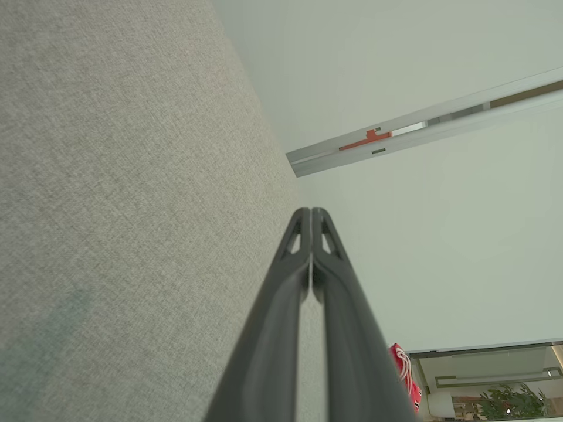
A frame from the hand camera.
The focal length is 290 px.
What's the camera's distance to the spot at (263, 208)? The spot at (263, 208) sits about 32.0 cm away.
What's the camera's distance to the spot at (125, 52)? The spot at (125, 52) sits about 19.8 cm away.
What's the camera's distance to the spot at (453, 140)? The spot at (453, 140) sits about 64.8 cm away.
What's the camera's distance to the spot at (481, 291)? The spot at (481, 291) sits about 89.1 cm away.
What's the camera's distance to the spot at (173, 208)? The spot at (173, 208) sits about 20.6 cm away.
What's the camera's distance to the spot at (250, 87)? The spot at (250, 87) sits about 37.6 cm away.
